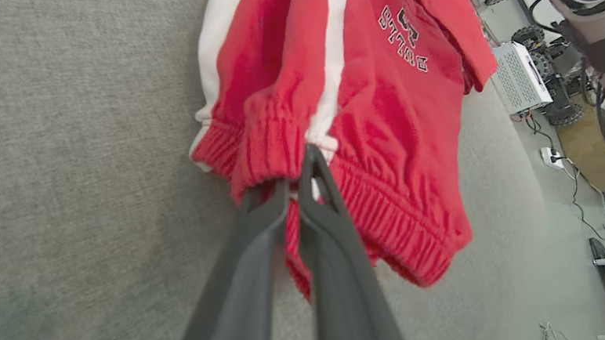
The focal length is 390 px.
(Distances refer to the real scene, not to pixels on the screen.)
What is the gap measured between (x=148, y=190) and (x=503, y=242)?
0.368 meters

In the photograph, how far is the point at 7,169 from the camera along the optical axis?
11.2 centimetres

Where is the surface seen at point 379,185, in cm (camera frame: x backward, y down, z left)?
(-17.1, 0.6, -3.4)

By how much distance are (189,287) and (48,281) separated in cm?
4.7

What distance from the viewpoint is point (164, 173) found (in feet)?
0.488

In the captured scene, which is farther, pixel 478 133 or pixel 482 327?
pixel 478 133

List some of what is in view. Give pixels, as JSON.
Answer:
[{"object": "garment", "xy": [371, 102]}]

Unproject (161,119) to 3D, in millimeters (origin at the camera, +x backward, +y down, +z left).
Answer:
(-155, -21, 59)

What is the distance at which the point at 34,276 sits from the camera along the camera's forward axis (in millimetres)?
109

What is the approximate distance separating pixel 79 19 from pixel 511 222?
1.459 ft

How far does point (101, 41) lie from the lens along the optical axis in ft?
0.481

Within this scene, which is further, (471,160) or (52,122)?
(471,160)

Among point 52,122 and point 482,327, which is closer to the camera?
point 52,122

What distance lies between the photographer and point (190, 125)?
6.45 inches

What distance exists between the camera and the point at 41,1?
134 mm

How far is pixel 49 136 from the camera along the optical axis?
0.403 ft

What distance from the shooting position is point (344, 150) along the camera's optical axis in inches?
6.79

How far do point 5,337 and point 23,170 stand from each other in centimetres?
4.9
